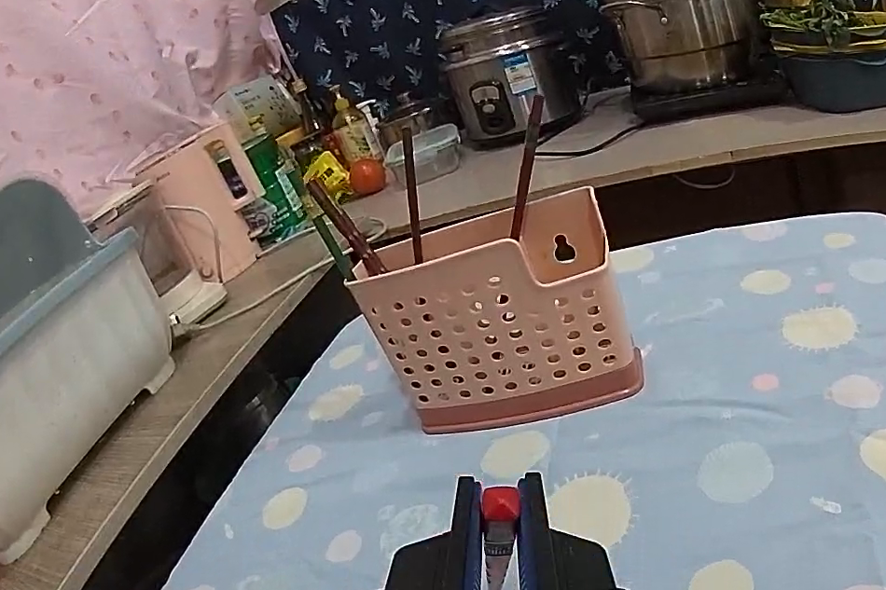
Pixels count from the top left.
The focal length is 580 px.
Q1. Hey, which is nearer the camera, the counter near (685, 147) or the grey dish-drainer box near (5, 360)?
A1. grey dish-drainer box

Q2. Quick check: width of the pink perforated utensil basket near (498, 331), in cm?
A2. 18.2

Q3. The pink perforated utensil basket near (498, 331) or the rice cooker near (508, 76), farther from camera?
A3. rice cooker

